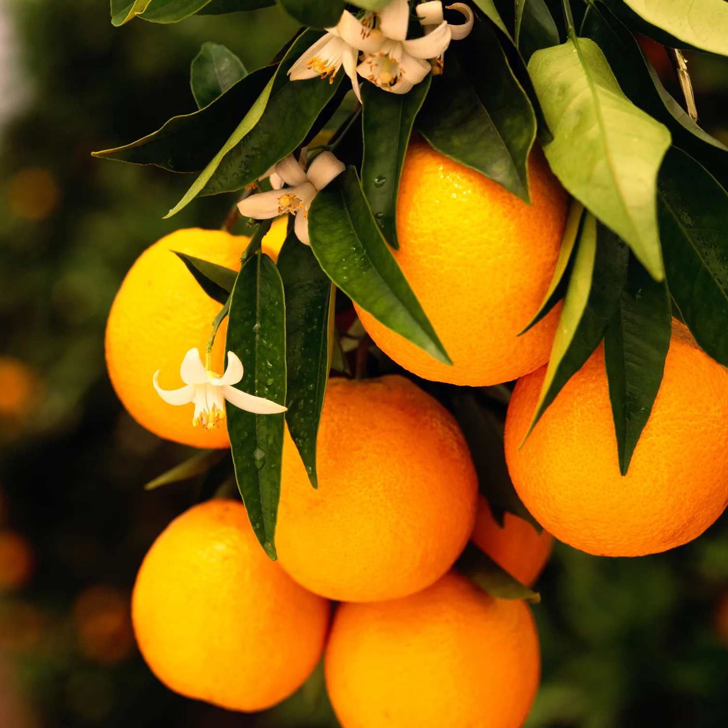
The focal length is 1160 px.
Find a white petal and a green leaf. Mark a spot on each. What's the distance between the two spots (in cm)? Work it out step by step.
White petal: pixel (251, 402), depth ≈ 36.1 cm
Green leaf: pixel (258, 381), depth ≈ 37.0 cm
Offset in the image plane ≈ 0.7 cm
Depth offset = 37.0 - 36.1 = 0.9 cm
Distance = √(offset in the image plane² + depth offset²) = √(0.7² + 0.9²) = 1.1 cm
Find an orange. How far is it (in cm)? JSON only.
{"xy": [474, 268], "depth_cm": 35.8}
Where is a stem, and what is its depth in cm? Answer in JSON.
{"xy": [684, 80], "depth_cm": 40.1}
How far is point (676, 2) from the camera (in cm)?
36.4
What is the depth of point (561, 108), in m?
0.342
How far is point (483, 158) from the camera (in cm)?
35.1
